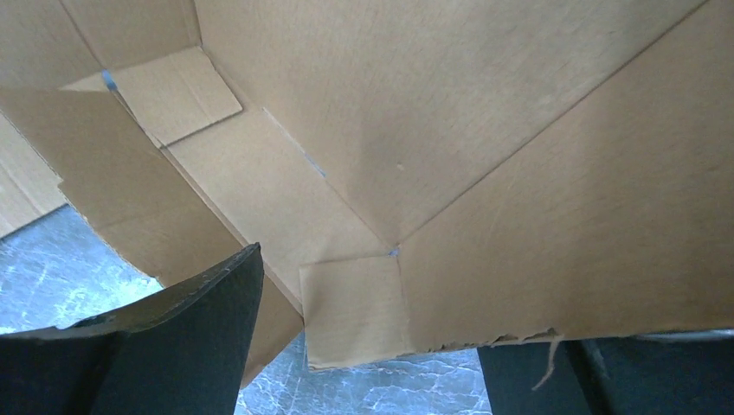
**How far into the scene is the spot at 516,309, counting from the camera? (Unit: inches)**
Somewhere near 3.8 inches.

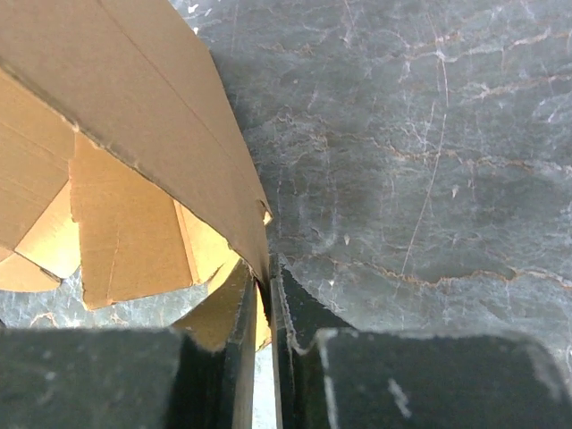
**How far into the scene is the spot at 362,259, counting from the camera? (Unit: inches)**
Somewhere near 7.9 inches.

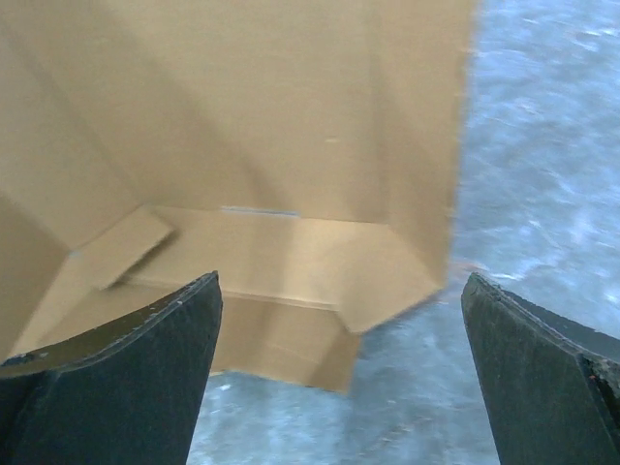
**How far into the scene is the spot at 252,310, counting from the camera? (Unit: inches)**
Somewhere near 10.1 inches.

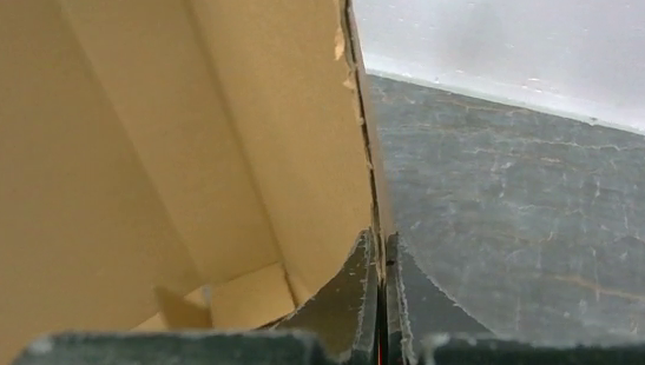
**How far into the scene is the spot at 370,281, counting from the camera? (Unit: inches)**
Somewhere near 4.0 inches.

